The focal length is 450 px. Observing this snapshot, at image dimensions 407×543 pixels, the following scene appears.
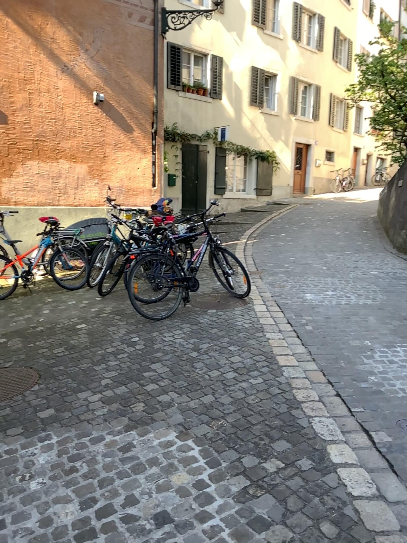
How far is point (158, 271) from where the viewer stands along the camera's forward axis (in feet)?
15.9

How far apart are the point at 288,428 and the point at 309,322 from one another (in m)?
2.08

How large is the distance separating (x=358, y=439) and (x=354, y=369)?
3.31 feet

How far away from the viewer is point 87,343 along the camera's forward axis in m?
4.16

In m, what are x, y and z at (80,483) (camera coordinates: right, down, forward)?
(-0.61, 1.05, 2.23)

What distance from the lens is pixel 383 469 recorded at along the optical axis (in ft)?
7.45

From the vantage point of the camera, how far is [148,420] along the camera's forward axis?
2775 millimetres

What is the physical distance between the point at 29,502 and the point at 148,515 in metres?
0.59

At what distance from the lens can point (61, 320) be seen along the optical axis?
488 cm

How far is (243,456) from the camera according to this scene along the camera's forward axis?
236 cm

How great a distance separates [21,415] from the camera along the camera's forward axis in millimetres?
2945

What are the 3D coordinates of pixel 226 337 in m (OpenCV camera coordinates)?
(0.21, 0.62, 4.15)

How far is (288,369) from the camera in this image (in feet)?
11.3

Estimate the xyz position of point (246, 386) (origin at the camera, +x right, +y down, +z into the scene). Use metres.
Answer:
(0.29, 0.81, 3.15)

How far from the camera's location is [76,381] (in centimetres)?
339

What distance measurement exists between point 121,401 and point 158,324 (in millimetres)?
1592

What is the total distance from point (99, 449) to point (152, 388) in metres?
0.75

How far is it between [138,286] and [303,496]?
121 inches
